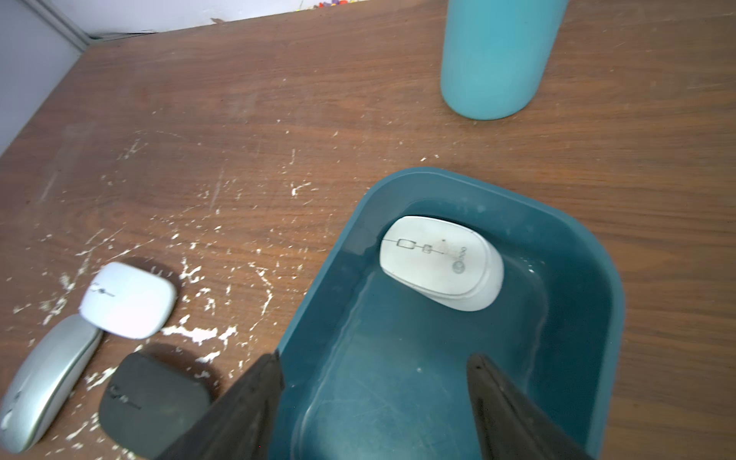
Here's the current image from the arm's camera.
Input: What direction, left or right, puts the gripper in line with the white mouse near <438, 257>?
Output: Right.
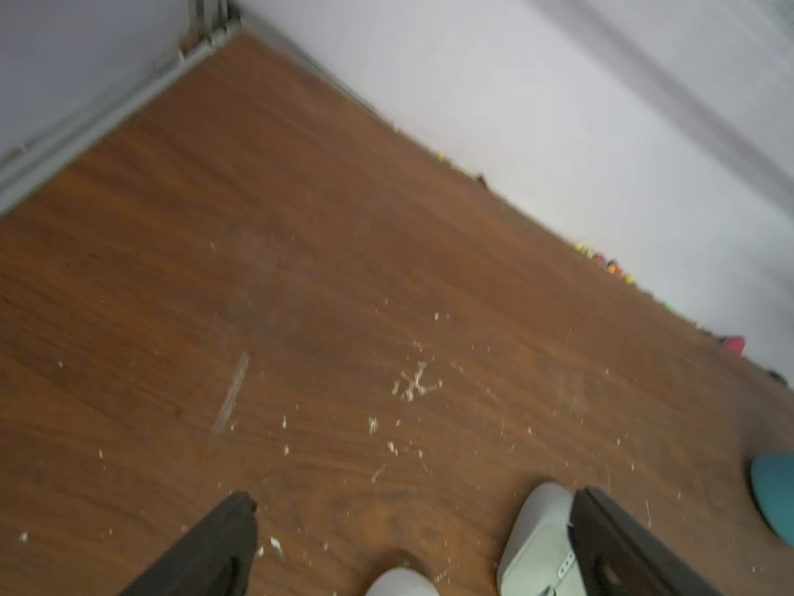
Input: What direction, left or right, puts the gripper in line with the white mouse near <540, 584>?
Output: Right.
